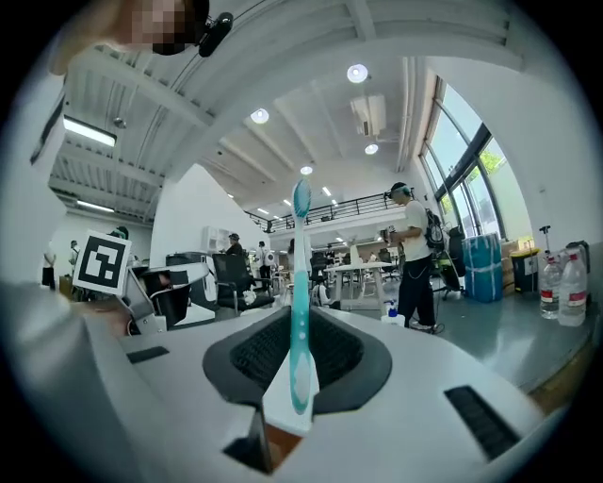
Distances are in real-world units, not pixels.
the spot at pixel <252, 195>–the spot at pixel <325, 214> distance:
430 cm
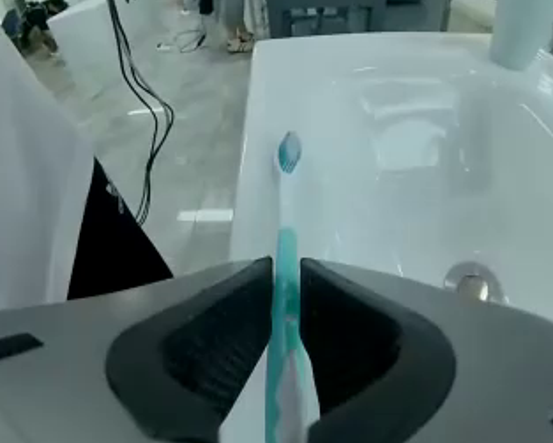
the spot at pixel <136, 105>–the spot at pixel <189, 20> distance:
165 cm
